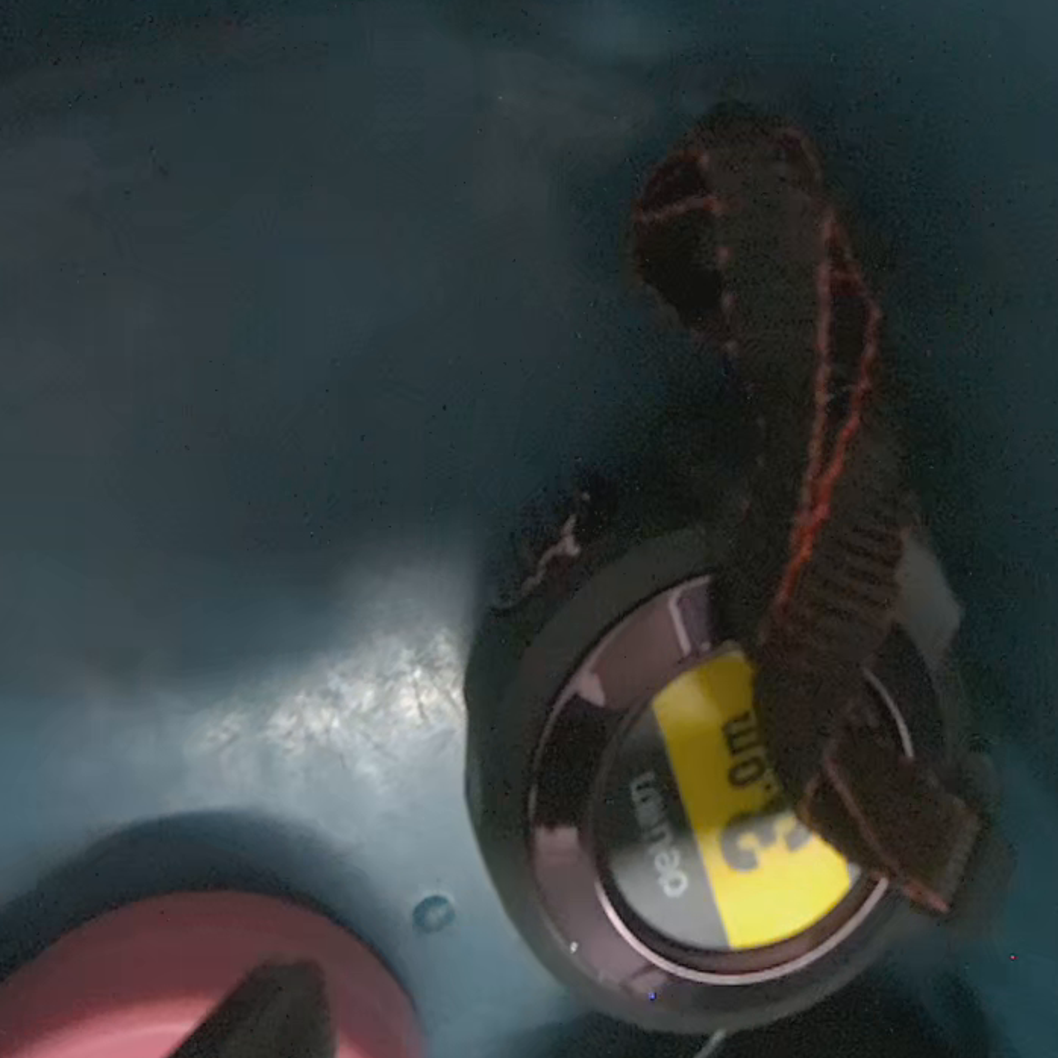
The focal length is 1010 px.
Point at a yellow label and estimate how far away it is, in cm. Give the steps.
Position in the image: (776, 870)
Endpoints: (677, 678), (801, 930)
Size in the image = √((801 − 677)² + (930 − 678)²) = 281 px
True size ≈ 3.4 cm
Depth = focal length × true size ÷ size in the image = 1010 × 3.4 ÷ 281 = 12.2 cm
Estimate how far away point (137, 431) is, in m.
0.122
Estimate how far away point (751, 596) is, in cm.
11.3
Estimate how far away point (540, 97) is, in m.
0.125
